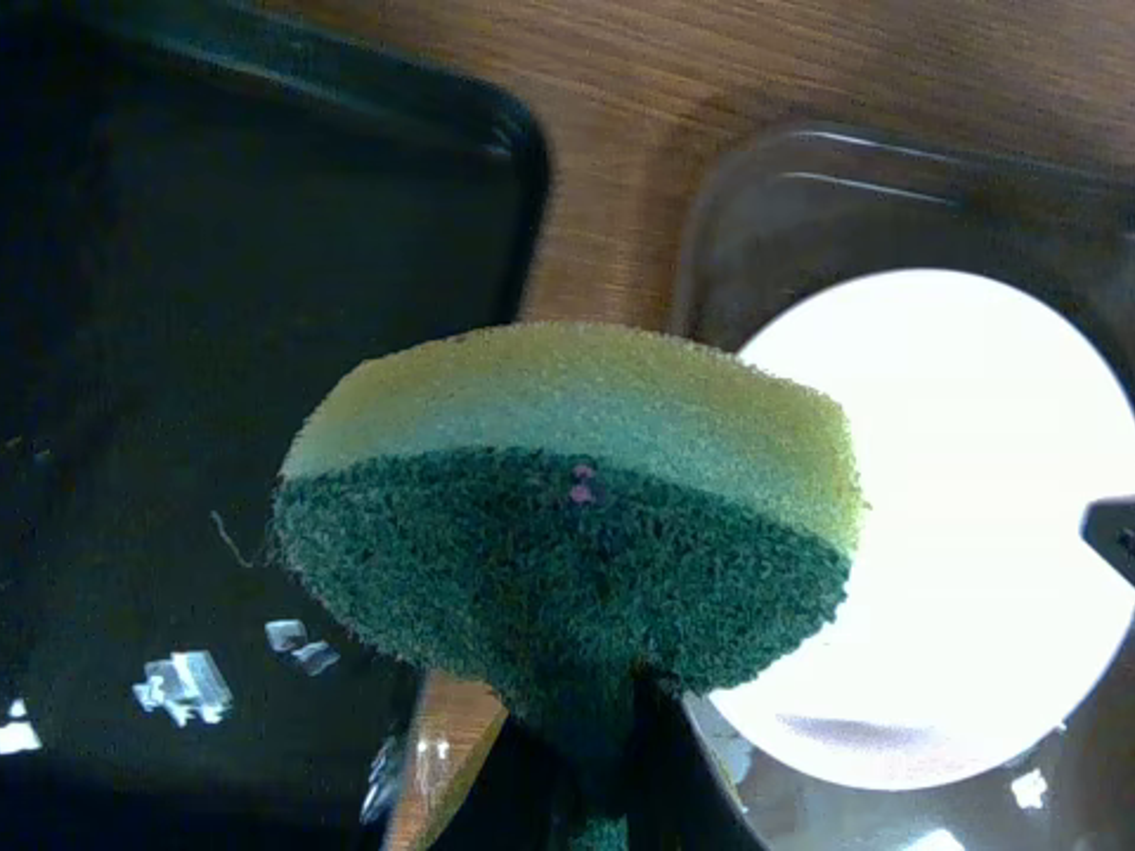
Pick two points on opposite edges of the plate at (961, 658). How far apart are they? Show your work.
Real size ≈ 18.9 cm
Edges: (911, 787), (957, 274)
Apparent size = √((957 − 911)² + (787 − 274)²) = 515 px
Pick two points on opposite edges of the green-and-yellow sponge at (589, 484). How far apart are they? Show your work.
Real size ≈ 4.1 cm
Edges: (475, 677), (675, 339)
Apparent size = √((675 − 475)² + (677 − 339)²) = 393 px
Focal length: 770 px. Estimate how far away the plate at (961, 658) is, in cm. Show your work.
Depth = focal length × real size ÷ apparent size = 770 × 18.9 ÷ 515 = 28.3 cm
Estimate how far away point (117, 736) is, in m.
0.256
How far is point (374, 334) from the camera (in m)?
0.260
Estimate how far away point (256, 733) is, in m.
0.263
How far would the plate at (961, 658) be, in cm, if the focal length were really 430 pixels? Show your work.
Depth = focal length × real size ÷ apparent size = 430 × 18.9 ÷ 515 = 15.8 cm
